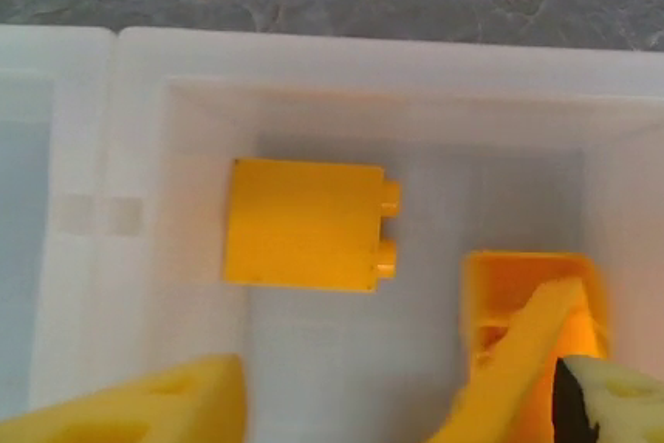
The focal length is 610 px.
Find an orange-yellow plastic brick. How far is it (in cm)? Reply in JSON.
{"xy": [305, 220], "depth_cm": 15.3}
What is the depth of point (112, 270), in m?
0.109
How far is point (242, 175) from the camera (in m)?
0.155
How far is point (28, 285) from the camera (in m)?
0.185
